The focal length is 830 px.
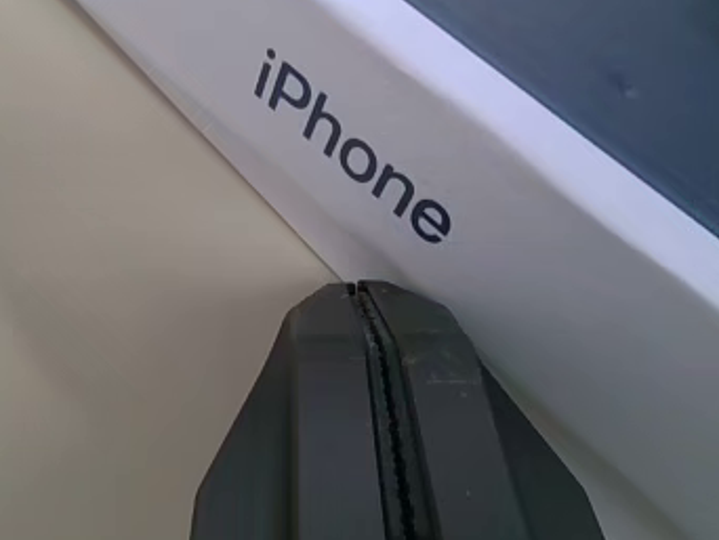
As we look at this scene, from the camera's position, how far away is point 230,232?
11.0 centimetres

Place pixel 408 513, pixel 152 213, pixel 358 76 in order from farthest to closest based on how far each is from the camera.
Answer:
pixel 152 213, pixel 358 76, pixel 408 513

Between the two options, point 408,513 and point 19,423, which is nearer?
point 408,513

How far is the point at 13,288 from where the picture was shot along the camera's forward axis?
0.094 meters

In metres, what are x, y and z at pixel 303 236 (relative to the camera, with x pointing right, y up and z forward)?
(-0.008, 0.005, 0.111)

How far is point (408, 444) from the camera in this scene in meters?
0.068

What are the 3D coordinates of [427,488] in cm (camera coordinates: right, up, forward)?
(0.5, -1.7, 6.4)

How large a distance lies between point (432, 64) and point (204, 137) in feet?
0.150

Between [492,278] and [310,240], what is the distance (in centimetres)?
3.1

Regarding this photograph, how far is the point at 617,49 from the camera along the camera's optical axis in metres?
0.091

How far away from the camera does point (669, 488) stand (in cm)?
8.9

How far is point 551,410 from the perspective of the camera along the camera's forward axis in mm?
88

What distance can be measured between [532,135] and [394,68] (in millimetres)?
15

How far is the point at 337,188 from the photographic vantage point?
9.6 cm

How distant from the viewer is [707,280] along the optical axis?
0.073 meters

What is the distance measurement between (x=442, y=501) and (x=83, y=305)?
5.3 centimetres

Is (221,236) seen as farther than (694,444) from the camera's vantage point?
Yes

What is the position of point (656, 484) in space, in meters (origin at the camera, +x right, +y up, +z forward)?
(0.030, -0.022, 0.089)

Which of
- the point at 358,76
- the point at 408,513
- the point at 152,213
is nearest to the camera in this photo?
the point at 408,513

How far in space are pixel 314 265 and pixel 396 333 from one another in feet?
0.123

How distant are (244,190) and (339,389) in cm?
5.1

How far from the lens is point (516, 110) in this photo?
7.9cm

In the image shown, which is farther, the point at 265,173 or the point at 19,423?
the point at 265,173
